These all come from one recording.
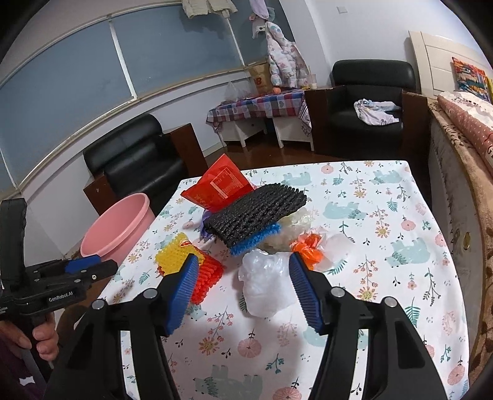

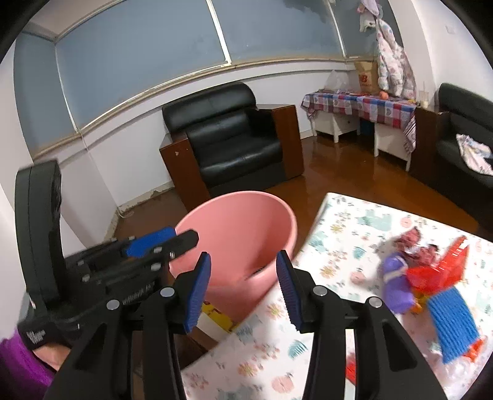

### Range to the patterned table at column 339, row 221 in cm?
29.5 cm.

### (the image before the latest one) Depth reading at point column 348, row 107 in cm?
115.8 cm.

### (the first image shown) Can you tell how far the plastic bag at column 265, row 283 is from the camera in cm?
14.5 cm.

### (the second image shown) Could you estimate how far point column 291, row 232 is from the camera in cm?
26.0 cm.

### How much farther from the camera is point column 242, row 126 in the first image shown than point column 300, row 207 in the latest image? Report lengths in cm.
88.9 cm.

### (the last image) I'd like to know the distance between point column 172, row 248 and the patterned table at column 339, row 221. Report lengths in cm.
26.7 cm.

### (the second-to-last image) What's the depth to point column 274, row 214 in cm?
16.9 cm.

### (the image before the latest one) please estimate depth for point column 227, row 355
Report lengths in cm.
13.8 cm.

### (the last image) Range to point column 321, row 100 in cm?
159.1 cm.

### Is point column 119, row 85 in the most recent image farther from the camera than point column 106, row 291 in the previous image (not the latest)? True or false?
True.

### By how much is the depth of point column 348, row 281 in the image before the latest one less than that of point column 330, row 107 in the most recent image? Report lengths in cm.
137.0 cm.

